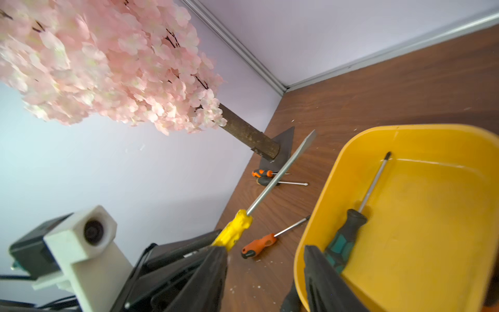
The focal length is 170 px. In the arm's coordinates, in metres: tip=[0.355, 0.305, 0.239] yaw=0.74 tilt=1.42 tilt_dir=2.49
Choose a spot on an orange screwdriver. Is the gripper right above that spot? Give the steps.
Orange screwdriver: pixel (253, 248)
Where the gripper would land: below the image
Offset right in the image ≈ -0.243 m
Offset up in the image ≈ 0.142 m
Image right, in the arm's axes = (cos(yaw), sin(yaw)) = (cos(0.74), sin(0.74)) = (0.738, 0.674)
Image up, in the arm's axes = (-sin(yaw), cos(yaw)) = (-0.674, 0.738)
Move = offset right · image right + offset up · image up = -0.243 · (0.738, 0.674) + 0.142 · (-0.674, 0.738) = (-0.275, -0.059) m
Target = tip + move = (0.355, 0.305) + (-0.275, -0.059) = (0.080, 0.246) m
Distance to move = √((-0.275)² + (-0.059)²) = 0.281 m
Lined up (within 0.02 m)? 0.281 ≥ 0.02, so no
